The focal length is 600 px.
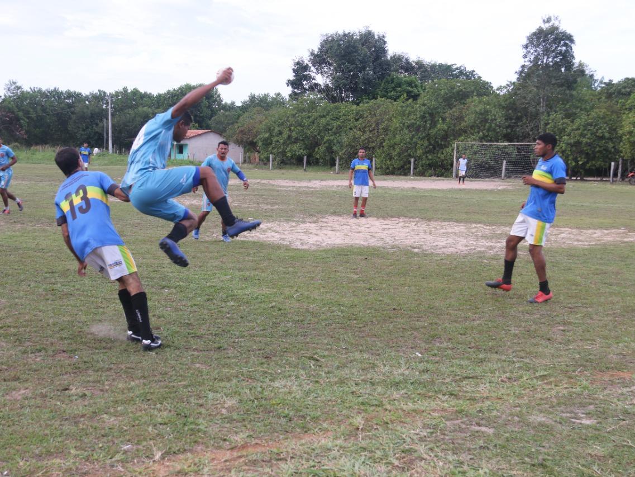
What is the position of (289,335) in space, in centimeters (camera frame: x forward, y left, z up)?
(589, 27, -95)

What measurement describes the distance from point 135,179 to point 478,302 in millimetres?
4399

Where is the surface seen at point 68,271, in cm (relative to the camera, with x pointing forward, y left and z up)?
(844, 353, -47)

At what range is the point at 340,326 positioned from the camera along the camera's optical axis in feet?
20.6

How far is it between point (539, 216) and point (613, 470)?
15.7 feet

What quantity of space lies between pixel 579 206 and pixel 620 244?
32.2ft

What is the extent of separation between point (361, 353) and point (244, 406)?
157cm

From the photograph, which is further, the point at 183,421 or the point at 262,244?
the point at 262,244

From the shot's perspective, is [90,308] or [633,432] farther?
[90,308]

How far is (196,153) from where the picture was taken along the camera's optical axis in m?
73.1

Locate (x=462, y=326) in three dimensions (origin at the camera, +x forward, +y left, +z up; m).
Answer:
(6.40, -1.54, -0.93)

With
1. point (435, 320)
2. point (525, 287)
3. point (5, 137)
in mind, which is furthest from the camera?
point (5, 137)

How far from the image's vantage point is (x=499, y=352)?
556cm

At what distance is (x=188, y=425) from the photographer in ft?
12.4

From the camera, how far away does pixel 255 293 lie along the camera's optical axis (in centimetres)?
756

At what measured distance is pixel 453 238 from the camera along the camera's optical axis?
42.7 feet

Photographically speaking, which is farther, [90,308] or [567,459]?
[90,308]

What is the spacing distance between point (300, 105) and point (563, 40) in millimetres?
23958

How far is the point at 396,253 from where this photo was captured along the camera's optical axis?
10.9 metres

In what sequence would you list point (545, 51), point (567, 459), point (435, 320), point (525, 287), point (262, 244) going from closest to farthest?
1. point (567, 459)
2. point (435, 320)
3. point (525, 287)
4. point (262, 244)
5. point (545, 51)

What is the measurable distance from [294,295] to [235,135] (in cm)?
6034

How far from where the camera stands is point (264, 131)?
6021cm

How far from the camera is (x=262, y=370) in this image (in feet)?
16.1
